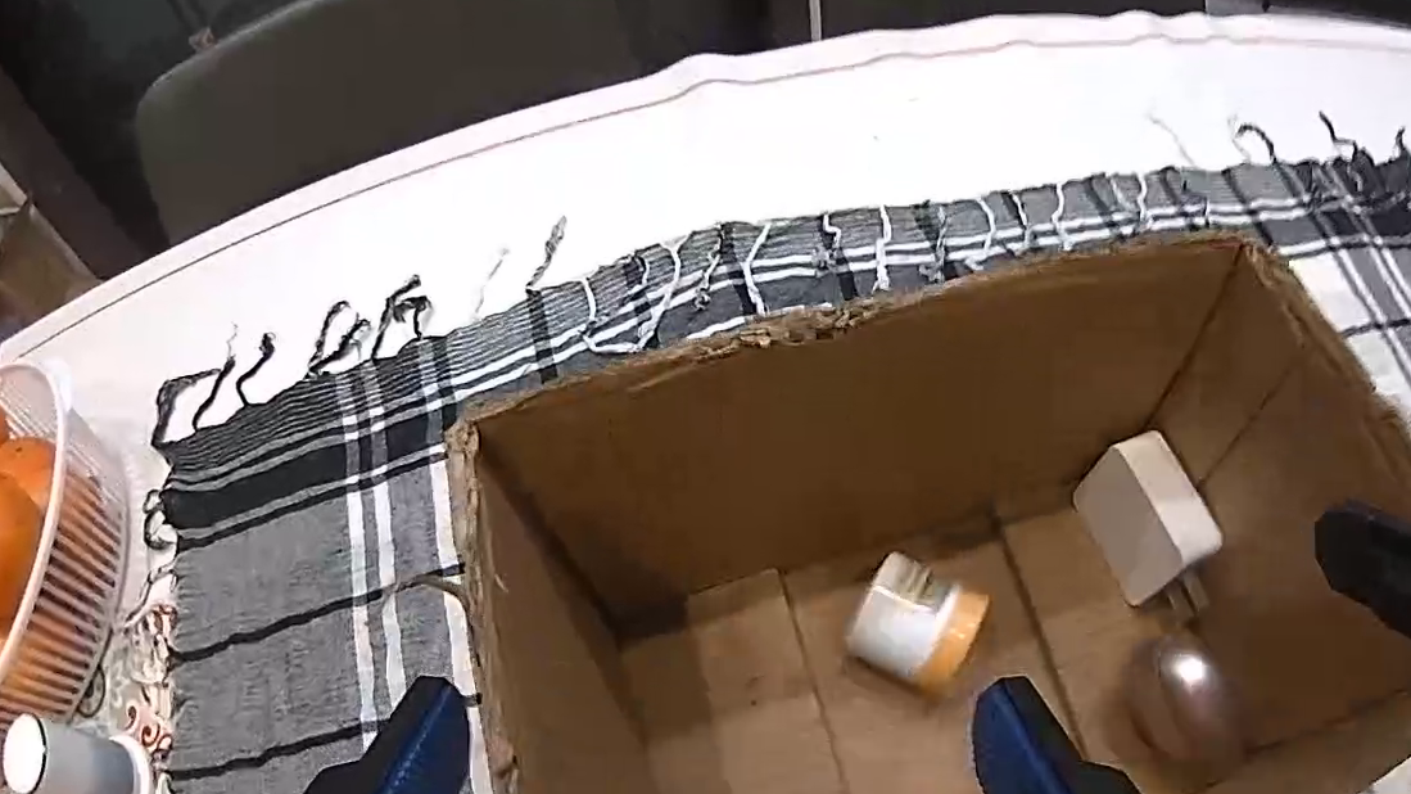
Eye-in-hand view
The small white-and-orange jar @ (917, 625): how wide? (Unit: millimetres)
=> 41
Please estimate how far the tipped white cup @ (76, 766) lies from the white charger @ (1148, 514). (Unit: millimetres)
=> 460
